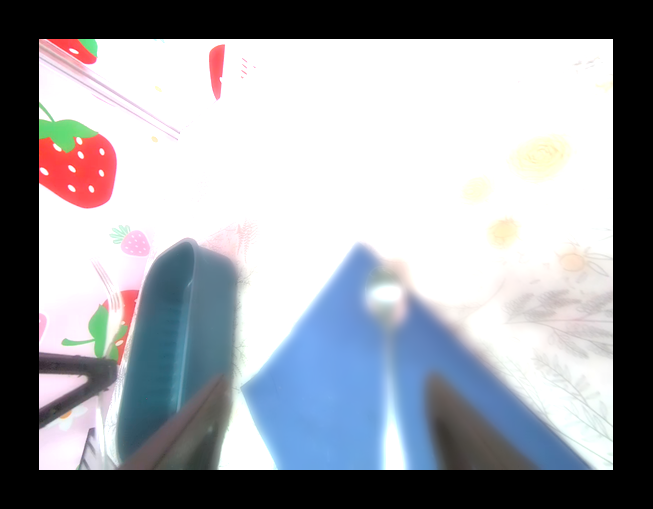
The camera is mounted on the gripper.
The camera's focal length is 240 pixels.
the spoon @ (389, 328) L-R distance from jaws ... right 2.1 in
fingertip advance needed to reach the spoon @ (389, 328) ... 3.4 in
